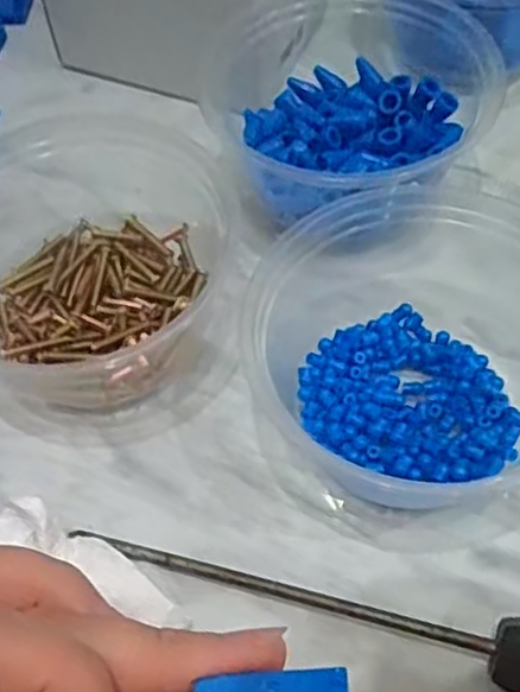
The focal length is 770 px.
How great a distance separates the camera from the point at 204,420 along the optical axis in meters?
0.298

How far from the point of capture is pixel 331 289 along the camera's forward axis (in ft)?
1.074

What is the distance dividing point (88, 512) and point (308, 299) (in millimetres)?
125

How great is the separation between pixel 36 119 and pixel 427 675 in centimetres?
31.4

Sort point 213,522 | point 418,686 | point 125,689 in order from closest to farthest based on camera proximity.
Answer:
point 125,689 < point 418,686 < point 213,522

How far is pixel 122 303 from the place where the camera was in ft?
1.004

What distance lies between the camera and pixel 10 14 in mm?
439

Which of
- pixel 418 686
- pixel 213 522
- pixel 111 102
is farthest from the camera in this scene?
pixel 111 102

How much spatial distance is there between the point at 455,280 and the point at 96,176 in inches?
6.93

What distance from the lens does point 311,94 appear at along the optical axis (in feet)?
1.162

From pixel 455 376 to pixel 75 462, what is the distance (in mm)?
148

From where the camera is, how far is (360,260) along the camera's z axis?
0.334 metres

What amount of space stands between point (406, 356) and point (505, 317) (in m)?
0.052

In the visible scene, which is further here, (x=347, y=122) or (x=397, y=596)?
(x=347, y=122)

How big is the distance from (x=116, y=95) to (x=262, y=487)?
0.771 ft

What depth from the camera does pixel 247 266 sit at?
1.058 ft

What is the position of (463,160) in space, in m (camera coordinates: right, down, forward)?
(0.094, -0.084, 0.367)

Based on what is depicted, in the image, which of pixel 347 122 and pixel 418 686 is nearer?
pixel 418 686

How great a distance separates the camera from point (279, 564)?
10.34 inches

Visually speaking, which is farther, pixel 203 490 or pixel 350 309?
pixel 350 309

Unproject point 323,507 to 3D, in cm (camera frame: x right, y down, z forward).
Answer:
(2.3, 5.9, 27.3)

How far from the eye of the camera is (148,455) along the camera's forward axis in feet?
0.953

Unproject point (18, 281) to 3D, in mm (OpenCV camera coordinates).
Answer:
(-97, -25, 312)
